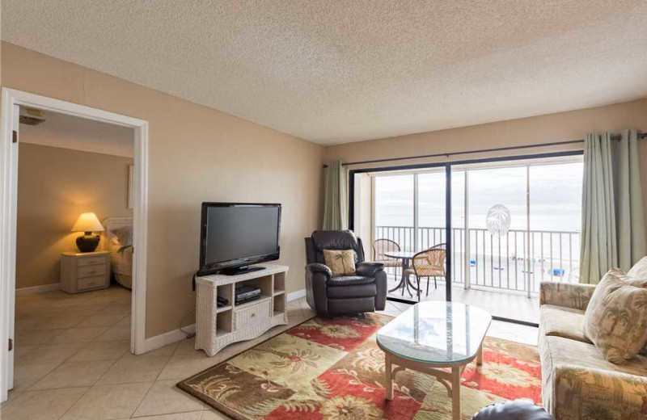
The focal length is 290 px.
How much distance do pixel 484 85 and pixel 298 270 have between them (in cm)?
339

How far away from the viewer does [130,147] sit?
5.25 m

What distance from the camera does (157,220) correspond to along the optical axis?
9.34 ft

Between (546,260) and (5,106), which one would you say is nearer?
(5,106)

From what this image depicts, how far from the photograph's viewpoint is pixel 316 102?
3.14 meters

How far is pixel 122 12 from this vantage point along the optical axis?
174 centimetres

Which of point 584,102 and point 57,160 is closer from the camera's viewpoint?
point 584,102

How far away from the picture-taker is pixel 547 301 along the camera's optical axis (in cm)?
271

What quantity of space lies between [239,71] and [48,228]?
491 centimetres

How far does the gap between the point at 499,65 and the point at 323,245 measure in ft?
9.09

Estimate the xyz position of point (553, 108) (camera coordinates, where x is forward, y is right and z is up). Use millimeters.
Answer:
(3246, 2540, 1120)

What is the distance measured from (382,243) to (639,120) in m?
3.82

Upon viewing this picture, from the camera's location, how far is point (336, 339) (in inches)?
119

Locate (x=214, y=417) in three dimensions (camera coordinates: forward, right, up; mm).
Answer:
(1864, -690, -1315)

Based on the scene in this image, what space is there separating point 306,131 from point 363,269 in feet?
6.89

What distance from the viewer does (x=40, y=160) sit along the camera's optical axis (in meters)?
4.89

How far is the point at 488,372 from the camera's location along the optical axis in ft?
7.83

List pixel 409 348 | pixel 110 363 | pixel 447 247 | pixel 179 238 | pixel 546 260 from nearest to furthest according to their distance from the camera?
pixel 409 348, pixel 110 363, pixel 179 238, pixel 447 247, pixel 546 260

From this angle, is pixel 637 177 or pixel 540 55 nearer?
pixel 540 55

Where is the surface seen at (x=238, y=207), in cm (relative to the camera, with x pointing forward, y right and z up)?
(310, -90, 3)

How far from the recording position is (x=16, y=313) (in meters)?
3.74

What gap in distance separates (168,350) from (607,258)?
4.42 meters

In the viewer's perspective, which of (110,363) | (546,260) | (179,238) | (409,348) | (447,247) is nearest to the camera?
(409,348)
